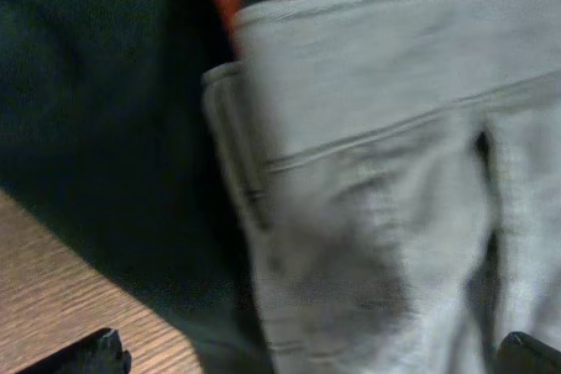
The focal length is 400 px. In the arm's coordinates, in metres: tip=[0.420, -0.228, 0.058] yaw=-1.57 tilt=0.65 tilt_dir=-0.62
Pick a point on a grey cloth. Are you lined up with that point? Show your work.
Grey cloth: at (460, 125)
Spot straight below the gripper: (262, 321)
Offset right in the picture ≈ 0.053 m
Offset up in the picture ≈ 0.062 m
Picture right, in the arm's axes = (cos(yaw), sin(yaw)) = (cos(-1.57), sin(-1.57)) = (0.001, -1.000)
Picture up, in the arm's axes = (-sin(yaw), cos(yaw)) = (1.000, 0.001)
Move = offset right · picture right + offset up · picture up = 0.053 · (0.001, -1.000) + 0.062 · (1.000, 0.001) = (0.062, -0.053) m
New position = tip + move = (0.420, -0.228) + (0.062, -0.053) = (0.482, -0.281) m
Length of the move = √(0.062² + (-0.053)²) = 0.082 m
Lined up (within 0.02 m)? 0.082 ≥ 0.02, so no
